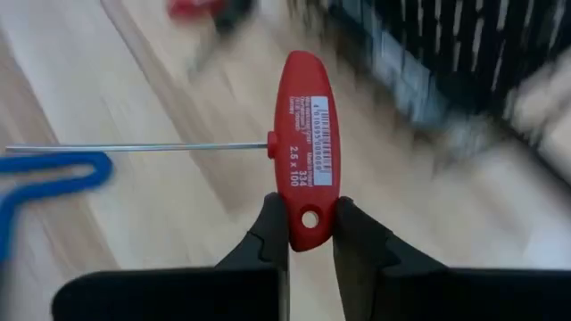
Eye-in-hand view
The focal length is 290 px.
the red plastic t-handle hex key at x=307, y=142 est. width (cm) ... 2.5
the red plastic t-handle hex key at x=307, y=142 max extent (cm) ... 7.2
